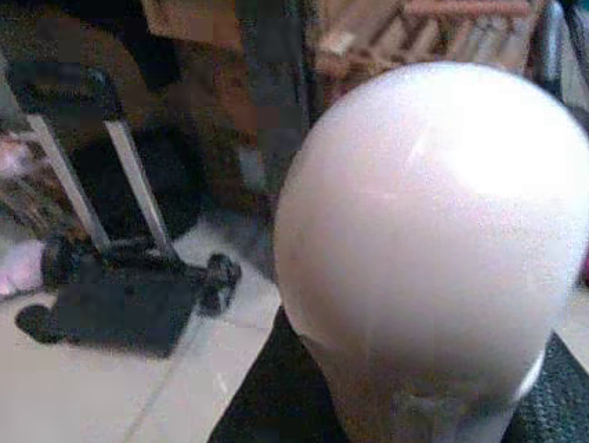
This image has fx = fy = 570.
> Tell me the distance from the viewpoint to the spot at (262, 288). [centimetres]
Roughly 100.3 centimetres
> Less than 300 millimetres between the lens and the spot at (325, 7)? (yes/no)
No
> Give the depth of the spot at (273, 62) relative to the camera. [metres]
Roughly 0.700 metres
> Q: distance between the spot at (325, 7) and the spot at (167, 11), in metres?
Roughly 0.228 metres
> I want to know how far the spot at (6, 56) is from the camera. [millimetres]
Roughly 1143 millimetres
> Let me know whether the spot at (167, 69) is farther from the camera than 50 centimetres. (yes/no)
Yes
